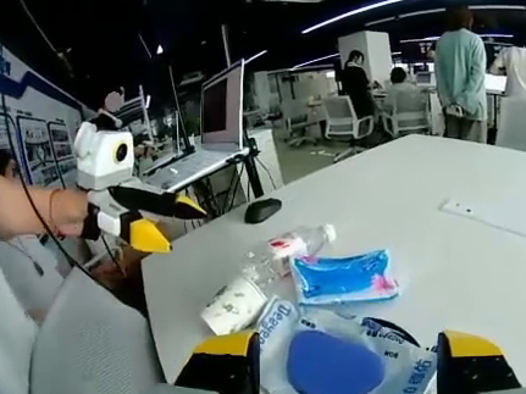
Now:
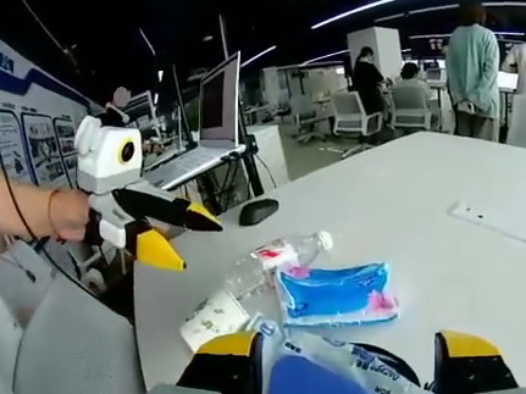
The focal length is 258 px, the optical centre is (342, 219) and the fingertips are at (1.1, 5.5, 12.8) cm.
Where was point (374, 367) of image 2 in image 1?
[382, 334]
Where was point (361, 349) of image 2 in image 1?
[370, 321]
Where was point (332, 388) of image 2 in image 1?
[346, 355]
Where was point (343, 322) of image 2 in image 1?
[351, 300]
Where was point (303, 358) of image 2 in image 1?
[318, 331]
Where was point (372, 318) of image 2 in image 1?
[376, 297]
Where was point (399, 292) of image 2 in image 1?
[398, 276]
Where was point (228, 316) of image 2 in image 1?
[248, 299]
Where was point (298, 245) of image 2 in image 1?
[306, 237]
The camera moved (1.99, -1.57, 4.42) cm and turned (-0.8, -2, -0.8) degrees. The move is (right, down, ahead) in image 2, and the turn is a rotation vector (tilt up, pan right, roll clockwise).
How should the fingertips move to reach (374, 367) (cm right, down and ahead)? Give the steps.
Same point in image 1: (382, 334)
Lens distortion: too large to triangulate
Estimated depth: about 20.2 cm
Right of the camera: about 2.8 cm
Down from the camera: about 13.3 cm
Offset = (right, down, depth) - fingertips = (2.8, 13.3, 20.2) - (1.1, 5.5, 12.8) = (1.7, 7.8, 7.4) cm
Between the fingers? no
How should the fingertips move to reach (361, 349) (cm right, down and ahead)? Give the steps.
Same point in image 1: (370, 321)
Lens distortion: too large to triangulate
Estimated depth: about 22.4 cm
Right of the camera: about 1.9 cm
Down from the camera: about 12.5 cm
Offset = (right, down, depth) - fingertips = (1.9, 12.5, 22.4) - (1.1, 5.5, 12.8) = (0.8, 7.0, 9.6) cm
Between the fingers? no
